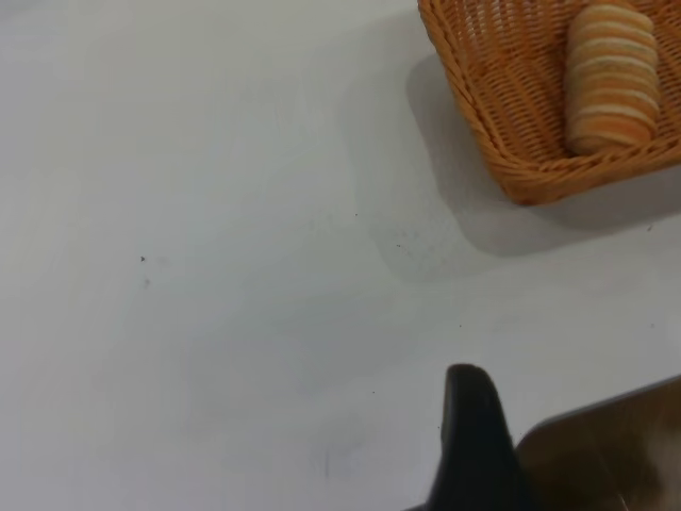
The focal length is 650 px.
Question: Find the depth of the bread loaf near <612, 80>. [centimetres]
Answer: around 46.2 cm

